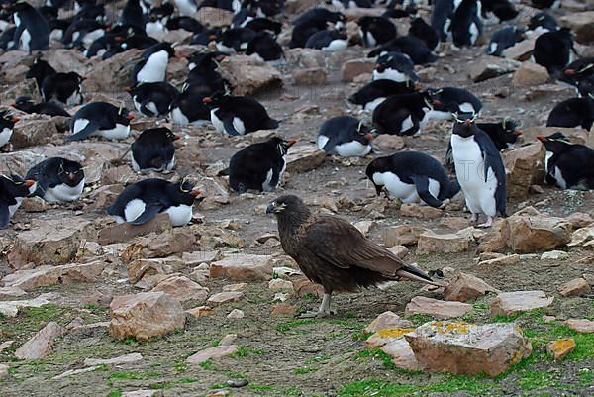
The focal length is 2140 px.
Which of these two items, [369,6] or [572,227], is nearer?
[572,227]

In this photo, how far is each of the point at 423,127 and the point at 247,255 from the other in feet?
39.1

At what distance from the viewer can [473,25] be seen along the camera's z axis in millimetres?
39250

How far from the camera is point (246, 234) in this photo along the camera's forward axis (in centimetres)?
1897

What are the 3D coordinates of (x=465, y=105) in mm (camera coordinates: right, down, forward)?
(2239, -1234, 28359)

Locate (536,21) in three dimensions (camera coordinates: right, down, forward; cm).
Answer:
(445, -330, 3978)

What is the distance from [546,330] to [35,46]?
33.1 m

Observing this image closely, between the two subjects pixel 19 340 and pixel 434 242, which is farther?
pixel 434 242

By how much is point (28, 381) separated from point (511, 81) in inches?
874

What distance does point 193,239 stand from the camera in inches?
693

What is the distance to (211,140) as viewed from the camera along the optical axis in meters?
27.3

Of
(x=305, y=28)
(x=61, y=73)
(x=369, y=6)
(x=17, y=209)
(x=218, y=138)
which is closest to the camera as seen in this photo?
(x=17, y=209)

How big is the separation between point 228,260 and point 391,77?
17.7m

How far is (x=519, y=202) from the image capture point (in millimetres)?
20734

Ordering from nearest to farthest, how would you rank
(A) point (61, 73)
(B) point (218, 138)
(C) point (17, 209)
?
(C) point (17, 209) → (B) point (218, 138) → (A) point (61, 73)

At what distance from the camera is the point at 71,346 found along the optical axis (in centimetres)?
1223

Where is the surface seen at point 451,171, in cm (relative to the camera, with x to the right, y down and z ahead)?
(170, -29, 2344)

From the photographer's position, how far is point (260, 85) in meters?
33.2

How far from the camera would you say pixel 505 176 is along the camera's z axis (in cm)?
1987

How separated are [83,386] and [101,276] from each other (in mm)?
5705

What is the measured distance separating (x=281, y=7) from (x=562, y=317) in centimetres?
3803

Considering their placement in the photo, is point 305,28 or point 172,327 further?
point 305,28

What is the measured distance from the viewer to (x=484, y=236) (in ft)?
53.9
